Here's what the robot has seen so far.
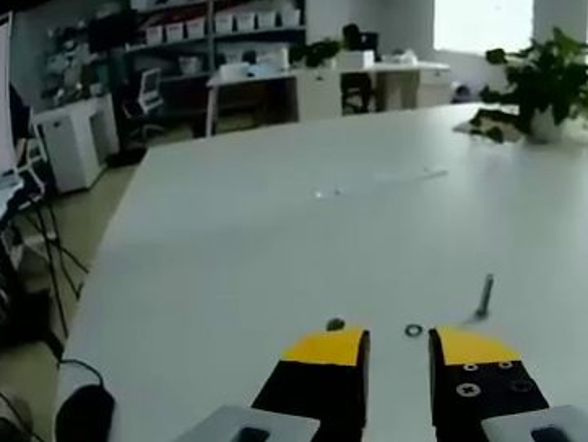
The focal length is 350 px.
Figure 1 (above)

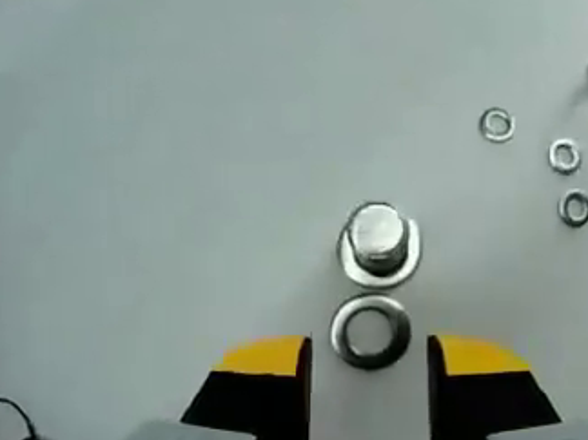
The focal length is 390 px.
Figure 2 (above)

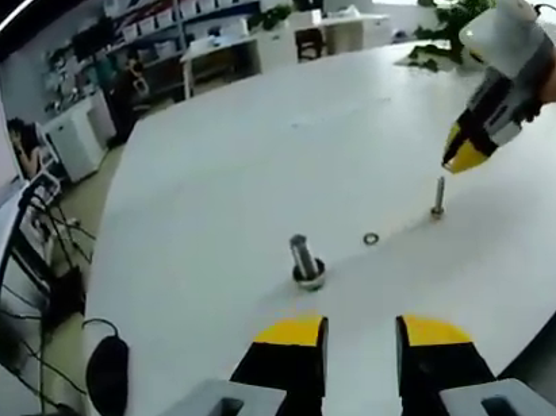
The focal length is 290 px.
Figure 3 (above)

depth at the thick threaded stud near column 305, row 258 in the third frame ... 284 millimetres.
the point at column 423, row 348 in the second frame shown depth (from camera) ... 164 millimetres.
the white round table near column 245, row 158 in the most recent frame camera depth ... 567 millimetres.
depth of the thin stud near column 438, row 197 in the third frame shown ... 322 millimetres.
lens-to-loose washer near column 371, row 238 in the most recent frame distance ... 340 millimetres.
